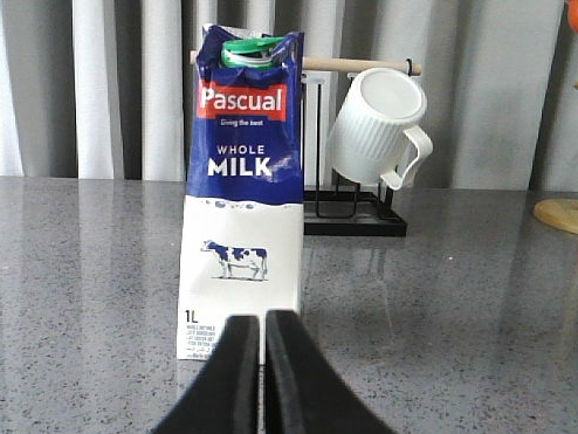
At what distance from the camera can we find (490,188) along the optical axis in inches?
32.62

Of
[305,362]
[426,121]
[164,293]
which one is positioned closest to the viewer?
[305,362]

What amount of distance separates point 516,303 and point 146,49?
510 millimetres

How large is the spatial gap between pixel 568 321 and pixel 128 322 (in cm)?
32.9

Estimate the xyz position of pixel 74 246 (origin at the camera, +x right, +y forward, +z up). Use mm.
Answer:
(-195, 520, -26)

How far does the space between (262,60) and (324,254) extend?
266 millimetres

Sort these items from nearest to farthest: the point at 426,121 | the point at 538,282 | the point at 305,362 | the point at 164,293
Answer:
the point at 305,362 < the point at 164,293 < the point at 538,282 < the point at 426,121

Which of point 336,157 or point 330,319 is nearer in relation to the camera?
point 330,319

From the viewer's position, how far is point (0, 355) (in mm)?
351

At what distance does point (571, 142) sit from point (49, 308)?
72.3cm

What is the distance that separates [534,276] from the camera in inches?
20.91

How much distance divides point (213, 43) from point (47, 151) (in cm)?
48.6

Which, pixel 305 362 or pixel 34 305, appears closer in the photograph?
pixel 305 362

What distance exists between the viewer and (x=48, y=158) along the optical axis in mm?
735

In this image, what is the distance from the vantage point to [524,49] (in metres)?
0.760

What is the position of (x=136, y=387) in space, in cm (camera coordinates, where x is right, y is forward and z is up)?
(-8.7, 33.0, -9.7)

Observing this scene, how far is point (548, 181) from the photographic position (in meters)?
0.843

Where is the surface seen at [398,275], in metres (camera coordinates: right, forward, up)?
(0.096, 0.512, -0.051)

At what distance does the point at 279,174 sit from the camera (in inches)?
12.64

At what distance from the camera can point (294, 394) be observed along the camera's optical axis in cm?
8.2

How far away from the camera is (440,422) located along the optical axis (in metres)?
0.322

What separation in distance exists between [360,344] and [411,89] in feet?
0.908

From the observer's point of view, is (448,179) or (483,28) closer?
(483,28)
